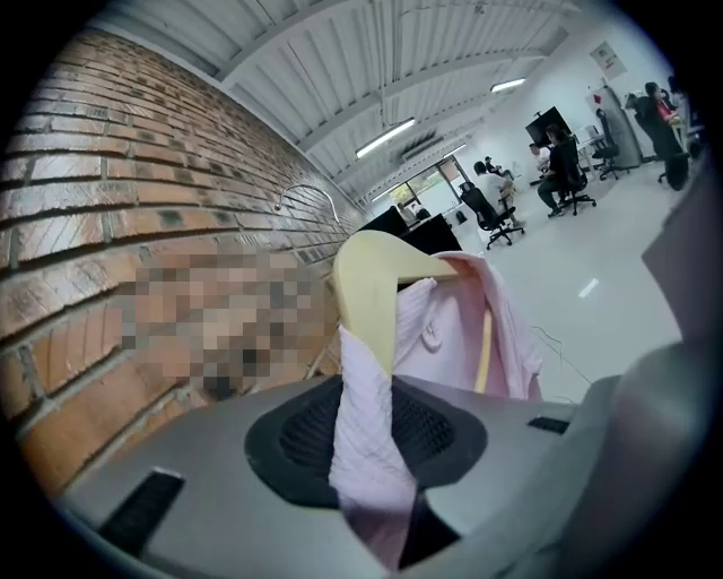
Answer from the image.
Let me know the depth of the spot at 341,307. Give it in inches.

4.1 inches

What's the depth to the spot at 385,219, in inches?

46.8 inches

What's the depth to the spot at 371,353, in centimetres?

9.9 centimetres

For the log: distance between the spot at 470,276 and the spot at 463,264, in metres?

0.015 metres

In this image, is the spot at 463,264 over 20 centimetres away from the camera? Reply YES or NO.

NO

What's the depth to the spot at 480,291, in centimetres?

15.6 centimetres

